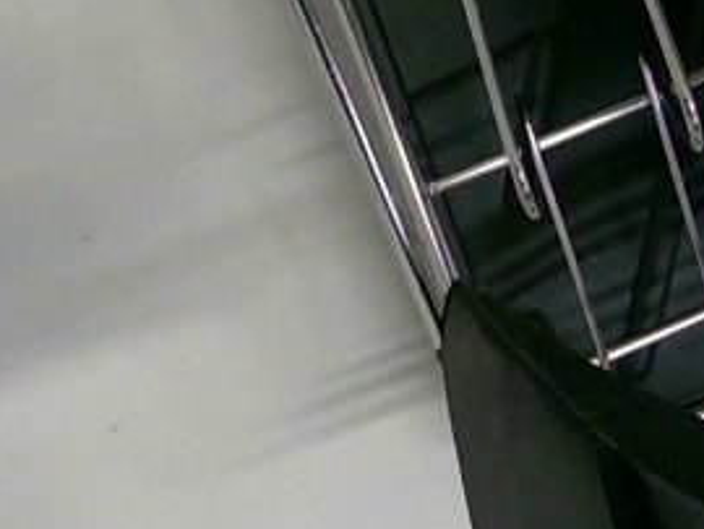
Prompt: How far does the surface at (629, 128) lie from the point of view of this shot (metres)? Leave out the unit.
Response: 0.273

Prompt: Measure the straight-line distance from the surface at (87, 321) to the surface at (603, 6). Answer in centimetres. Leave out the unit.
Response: 16.8

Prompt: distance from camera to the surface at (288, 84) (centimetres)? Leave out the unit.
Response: 27.9

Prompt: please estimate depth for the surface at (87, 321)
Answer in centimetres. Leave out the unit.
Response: 29.9

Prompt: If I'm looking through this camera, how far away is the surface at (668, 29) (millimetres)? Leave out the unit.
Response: 266

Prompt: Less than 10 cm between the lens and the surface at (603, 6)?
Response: No

